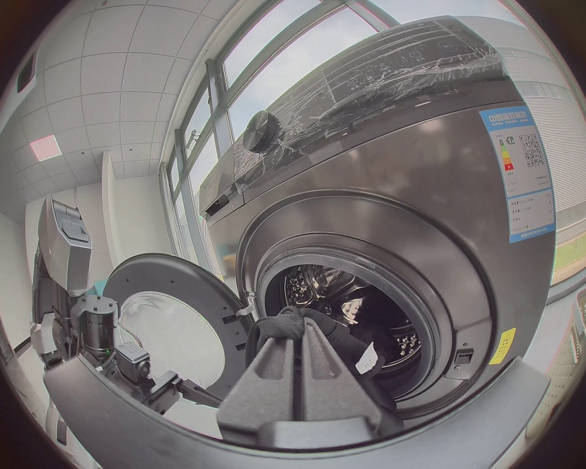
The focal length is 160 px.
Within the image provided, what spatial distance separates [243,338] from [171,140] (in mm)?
3636

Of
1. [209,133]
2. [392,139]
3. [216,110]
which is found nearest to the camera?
[392,139]

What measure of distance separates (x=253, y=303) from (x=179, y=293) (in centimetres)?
16.6

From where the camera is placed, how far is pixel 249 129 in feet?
0.64

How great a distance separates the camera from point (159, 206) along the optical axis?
2.67 metres

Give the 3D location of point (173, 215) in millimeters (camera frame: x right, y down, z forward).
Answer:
(-2421, -386, 2697)

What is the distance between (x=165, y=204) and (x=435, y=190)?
3727 mm

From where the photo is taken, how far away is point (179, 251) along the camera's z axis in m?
2.65

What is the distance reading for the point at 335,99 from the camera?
12.1 cm

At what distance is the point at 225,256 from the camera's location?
1.145 feet

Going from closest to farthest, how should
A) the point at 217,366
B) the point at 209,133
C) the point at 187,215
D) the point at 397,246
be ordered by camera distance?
the point at 397,246 → the point at 217,366 → the point at 209,133 → the point at 187,215

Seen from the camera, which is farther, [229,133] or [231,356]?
[229,133]

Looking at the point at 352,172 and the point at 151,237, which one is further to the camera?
the point at 151,237

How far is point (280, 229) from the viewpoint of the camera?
9.14 inches

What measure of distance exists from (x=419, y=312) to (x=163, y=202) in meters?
3.92

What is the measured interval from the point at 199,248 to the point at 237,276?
2.26 meters

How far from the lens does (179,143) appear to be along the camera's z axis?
6.971ft

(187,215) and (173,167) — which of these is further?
(173,167)

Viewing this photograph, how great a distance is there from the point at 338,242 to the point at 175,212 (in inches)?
140.82

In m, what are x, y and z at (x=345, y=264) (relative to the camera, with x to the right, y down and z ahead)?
(0.057, 0.034, 0.172)

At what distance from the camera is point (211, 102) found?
1200 millimetres

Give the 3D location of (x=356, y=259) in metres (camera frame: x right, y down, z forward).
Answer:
(0.067, 0.026, 0.163)

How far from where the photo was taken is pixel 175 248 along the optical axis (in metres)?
2.65
